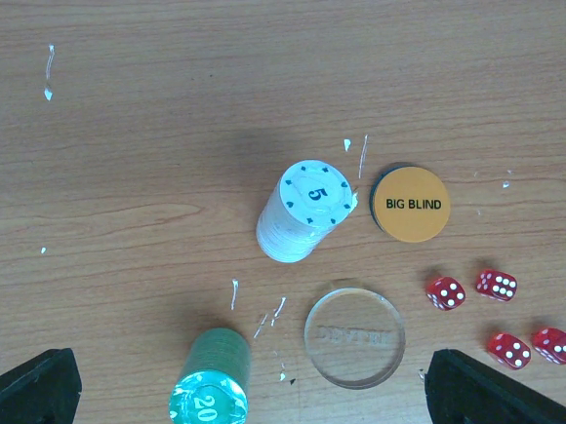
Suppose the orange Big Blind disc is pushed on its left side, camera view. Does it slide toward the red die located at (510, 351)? yes
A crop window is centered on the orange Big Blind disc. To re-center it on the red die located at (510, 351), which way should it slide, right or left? right
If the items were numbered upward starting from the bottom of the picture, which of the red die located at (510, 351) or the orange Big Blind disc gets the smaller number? the red die
